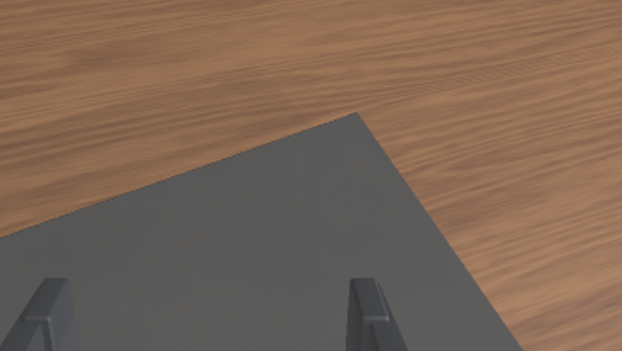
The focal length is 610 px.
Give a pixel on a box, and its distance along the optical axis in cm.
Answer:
(211, 318), 26.2 cm

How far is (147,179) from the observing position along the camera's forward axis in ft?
1.09

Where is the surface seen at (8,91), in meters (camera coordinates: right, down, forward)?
(-0.176, -0.048, 0.338)

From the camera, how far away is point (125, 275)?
0.26 m

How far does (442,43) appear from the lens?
443 millimetres

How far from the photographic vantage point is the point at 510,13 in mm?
477

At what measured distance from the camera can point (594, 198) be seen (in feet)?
1.31

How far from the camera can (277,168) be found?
1.013ft

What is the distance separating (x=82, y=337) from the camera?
0.24 m

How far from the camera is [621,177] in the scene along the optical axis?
415mm
